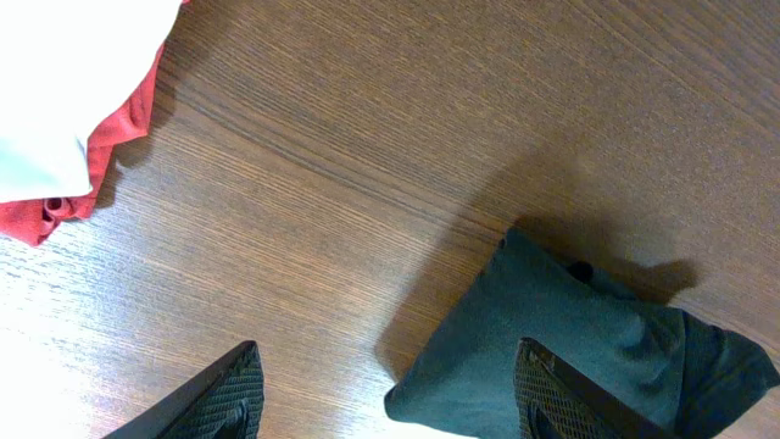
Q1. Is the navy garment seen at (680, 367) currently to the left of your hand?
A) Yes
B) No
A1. B)

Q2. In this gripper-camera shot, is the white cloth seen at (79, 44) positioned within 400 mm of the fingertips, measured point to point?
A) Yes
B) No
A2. A)

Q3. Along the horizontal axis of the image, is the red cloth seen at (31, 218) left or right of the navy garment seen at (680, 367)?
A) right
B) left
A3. B)

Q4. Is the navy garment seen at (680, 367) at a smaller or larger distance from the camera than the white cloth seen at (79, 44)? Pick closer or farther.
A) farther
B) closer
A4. A)

